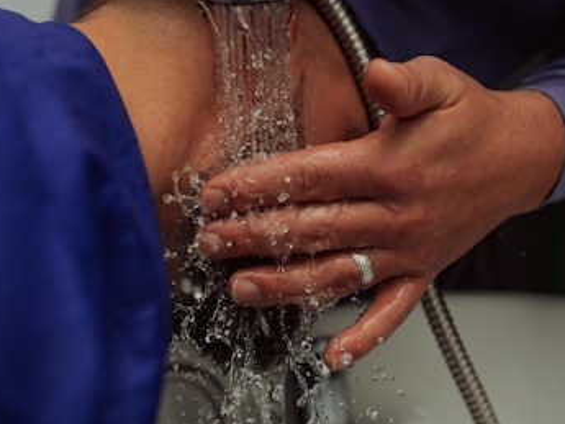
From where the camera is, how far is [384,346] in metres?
0.95

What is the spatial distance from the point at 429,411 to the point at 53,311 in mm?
610

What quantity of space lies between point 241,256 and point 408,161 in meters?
0.12

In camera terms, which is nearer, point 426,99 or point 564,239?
point 426,99

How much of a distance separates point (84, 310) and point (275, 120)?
250mm

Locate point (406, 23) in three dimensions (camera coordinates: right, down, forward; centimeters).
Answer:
(10, -15, 83)

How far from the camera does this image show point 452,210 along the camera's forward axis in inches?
26.5

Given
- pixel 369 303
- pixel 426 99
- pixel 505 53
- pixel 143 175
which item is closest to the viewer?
pixel 143 175

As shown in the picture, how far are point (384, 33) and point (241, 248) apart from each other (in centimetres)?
28

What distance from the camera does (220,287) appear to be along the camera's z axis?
666 millimetres

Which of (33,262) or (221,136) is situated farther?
(221,136)

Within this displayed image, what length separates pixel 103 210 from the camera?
1.51 ft

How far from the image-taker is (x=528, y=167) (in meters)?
0.73

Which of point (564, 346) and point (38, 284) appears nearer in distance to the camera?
point (38, 284)

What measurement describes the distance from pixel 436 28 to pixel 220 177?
0.31 meters

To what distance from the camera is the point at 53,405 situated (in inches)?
16.5

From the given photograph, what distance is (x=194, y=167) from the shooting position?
64 cm

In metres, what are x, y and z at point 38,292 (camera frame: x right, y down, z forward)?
(-0.10, 0.03, 0.42)

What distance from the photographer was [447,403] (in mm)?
971

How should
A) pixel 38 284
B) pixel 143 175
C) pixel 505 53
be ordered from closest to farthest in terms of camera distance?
1. pixel 38 284
2. pixel 143 175
3. pixel 505 53

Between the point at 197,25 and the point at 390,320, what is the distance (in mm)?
227

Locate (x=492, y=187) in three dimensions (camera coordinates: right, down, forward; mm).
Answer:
(141, -17, 696)

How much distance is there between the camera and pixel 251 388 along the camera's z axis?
794 mm
